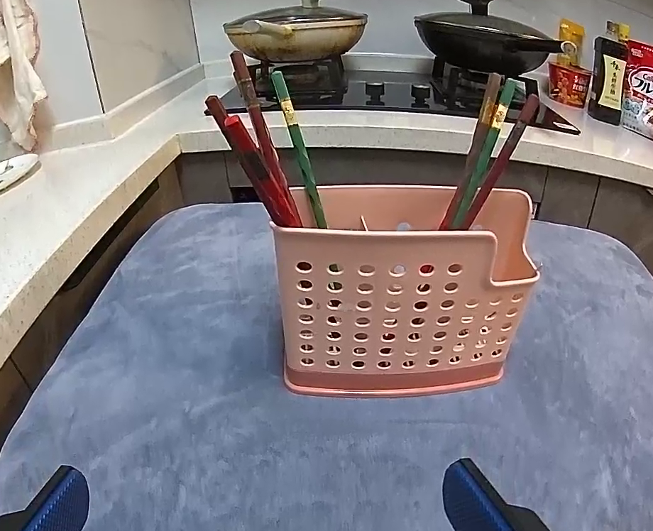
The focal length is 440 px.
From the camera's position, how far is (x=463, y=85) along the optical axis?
923 millimetres

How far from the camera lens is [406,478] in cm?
26.9

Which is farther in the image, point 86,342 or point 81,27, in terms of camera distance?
point 81,27

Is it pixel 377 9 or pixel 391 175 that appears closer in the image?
pixel 391 175

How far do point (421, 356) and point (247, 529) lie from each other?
17.2cm

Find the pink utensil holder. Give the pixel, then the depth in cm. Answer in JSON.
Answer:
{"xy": [396, 309], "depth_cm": 28.3}

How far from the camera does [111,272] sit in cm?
53.3

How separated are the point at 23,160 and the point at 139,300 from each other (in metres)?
0.523

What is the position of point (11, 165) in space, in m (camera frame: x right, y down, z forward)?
(-0.596, -0.225, 0.674)

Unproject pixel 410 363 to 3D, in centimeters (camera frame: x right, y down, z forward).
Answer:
(6.4, 7.1, 31.7)

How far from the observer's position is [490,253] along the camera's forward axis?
26.0 centimetres

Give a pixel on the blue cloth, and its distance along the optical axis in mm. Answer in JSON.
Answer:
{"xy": [190, 444], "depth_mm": 286}

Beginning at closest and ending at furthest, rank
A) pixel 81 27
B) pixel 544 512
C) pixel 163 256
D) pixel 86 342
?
pixel 544 512
pixel 86 342
pixel 163 256
pixel 81 27

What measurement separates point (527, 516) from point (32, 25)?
937mm

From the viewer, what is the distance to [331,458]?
0.281m

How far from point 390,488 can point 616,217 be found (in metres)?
0.782

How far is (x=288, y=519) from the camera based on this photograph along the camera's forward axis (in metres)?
0.243

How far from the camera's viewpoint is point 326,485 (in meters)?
0.264

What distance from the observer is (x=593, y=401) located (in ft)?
1.050
